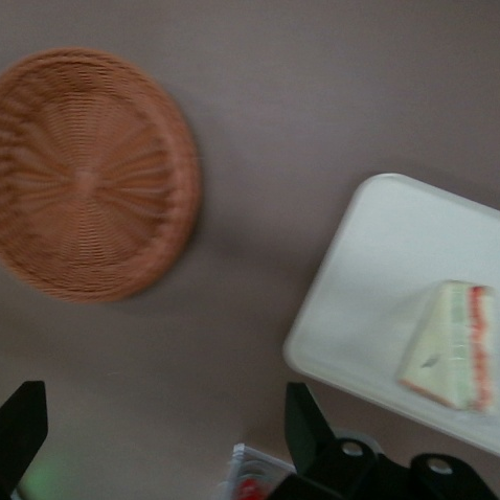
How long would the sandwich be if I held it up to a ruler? 150 millimetres.
